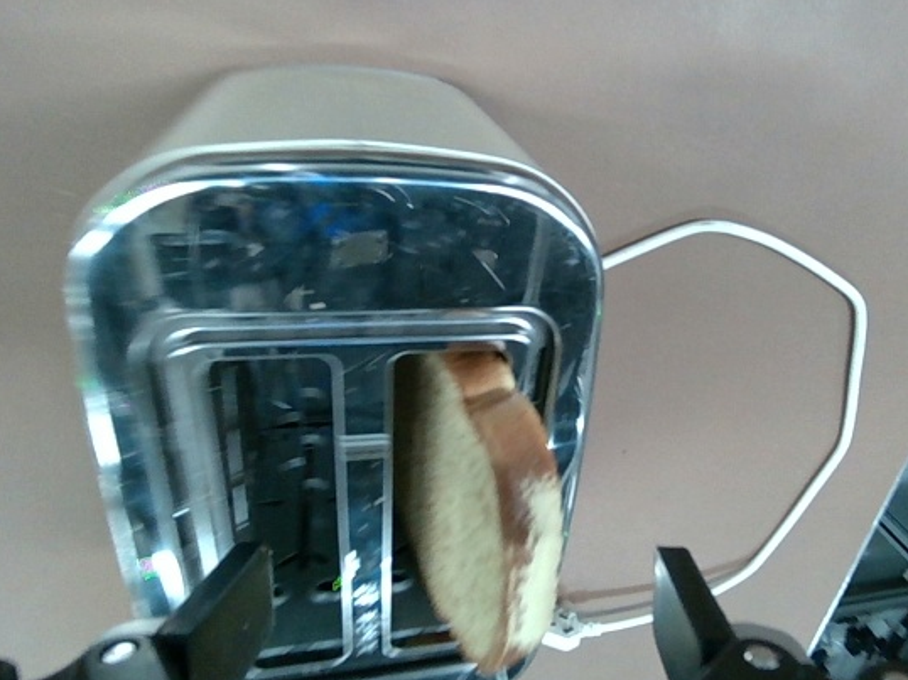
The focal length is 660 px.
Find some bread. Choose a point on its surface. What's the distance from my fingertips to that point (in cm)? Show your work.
Where the fingertips would meet: at (469, 561), depth ≈ 16.4 cm
Bread: at (475, 505), depth ≈ 18.9 cm
Ahead = object depth - fingertip depth = 18.9 - 16.4 = 2.5 cm
Right of the fingertips ≈ 0.0 cm
Down from the fingertips ≈ -0.7 cm
Straight-line distance = sqrt(ahead^2 + right^2 + down^2) = sqrt(2.5^2 + 0.0^2 + (-0.7)^2) = 2.6 cm
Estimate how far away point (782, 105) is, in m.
0.38
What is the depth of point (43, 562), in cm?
40.9
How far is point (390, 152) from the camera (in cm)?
17.0
